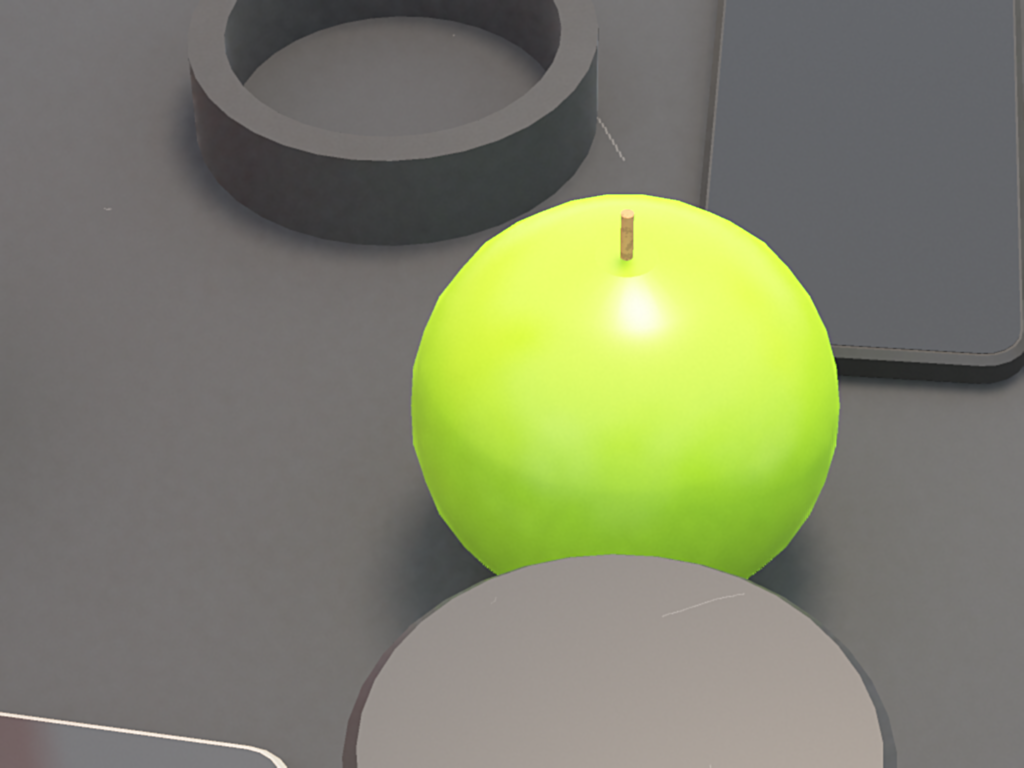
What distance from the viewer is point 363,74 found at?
726mm

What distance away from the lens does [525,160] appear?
0.679m

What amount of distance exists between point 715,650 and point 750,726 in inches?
0.56

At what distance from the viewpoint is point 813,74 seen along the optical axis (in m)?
0.710

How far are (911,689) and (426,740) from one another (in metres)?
0.192

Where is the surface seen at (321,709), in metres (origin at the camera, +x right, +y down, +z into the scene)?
(-0.036, 0.061, 0.584)

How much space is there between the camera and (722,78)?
71.0cm

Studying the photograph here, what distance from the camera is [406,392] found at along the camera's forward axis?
2.122ft

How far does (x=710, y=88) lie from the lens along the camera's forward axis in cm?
71.0

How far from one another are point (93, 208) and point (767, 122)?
152mm

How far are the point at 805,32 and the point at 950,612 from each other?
0.579 ft

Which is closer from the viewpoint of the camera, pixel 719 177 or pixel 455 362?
pixel 455 362

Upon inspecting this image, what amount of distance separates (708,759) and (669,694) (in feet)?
0.041

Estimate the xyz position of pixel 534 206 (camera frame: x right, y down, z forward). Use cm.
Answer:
(0.5, -3.9, 69.0)

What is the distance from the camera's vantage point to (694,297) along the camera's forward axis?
0.558m

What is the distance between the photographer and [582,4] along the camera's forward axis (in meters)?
0.705

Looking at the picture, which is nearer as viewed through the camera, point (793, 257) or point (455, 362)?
point (455, 362)

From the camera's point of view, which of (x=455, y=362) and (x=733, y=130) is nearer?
(x=455, y=362)

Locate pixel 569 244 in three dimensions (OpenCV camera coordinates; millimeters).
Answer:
(11, -26, 568)

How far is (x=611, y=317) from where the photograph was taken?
554 millimetres

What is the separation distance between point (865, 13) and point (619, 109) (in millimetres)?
64
